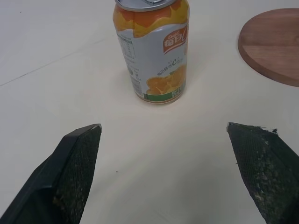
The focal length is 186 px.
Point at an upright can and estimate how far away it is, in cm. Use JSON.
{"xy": [152, 49], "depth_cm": 14.5}
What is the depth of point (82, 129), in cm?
8.9
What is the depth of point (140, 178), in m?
0.172
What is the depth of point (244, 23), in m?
0.276
